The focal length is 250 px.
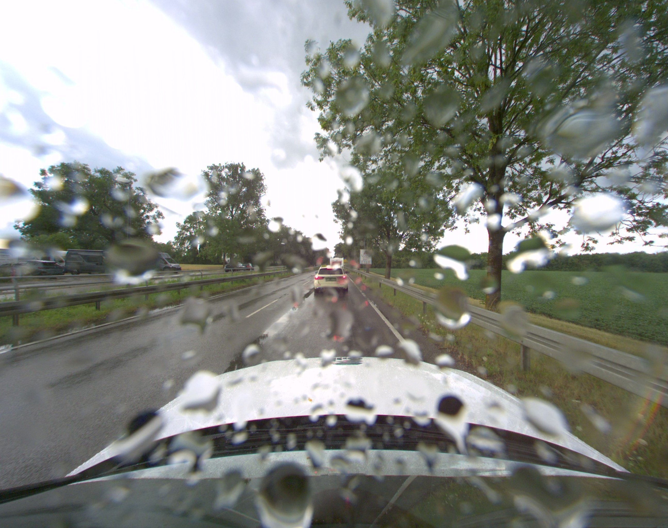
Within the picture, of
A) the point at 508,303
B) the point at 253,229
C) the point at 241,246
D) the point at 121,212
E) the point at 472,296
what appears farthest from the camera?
the point at 253,229

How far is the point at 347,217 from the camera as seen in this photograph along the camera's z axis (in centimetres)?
2689

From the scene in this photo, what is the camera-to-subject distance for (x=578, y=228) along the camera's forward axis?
963 cm

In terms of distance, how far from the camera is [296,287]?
1688 cm

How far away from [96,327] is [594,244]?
53.1 feet

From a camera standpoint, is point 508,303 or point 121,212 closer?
point 508,303

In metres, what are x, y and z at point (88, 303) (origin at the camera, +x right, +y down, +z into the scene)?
(-7.35, 1.18, 7.33)

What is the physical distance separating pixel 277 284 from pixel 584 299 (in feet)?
75.5

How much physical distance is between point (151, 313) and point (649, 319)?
20570mm

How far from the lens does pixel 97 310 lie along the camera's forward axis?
7.93 meters

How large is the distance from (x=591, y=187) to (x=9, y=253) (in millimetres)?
33619

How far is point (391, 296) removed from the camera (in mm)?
10704

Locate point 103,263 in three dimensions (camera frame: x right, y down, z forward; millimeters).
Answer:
(-23981, 52, 25545)

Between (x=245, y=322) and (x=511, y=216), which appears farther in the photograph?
(x=511, y=216)

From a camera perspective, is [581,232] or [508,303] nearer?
[581,232]

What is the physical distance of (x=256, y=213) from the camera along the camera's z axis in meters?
59.2

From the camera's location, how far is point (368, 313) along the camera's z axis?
775 cm

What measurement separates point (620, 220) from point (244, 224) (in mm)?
59254

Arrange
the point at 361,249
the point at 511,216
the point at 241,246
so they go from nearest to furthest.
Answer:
the point at 511,216, the point at 361,249, the point at 241,246

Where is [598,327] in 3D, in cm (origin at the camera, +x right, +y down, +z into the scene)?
(1124, 277, 1082)

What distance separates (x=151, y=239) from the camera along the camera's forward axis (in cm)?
2648

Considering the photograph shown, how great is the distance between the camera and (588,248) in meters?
9.36

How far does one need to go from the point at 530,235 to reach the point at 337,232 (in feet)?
129
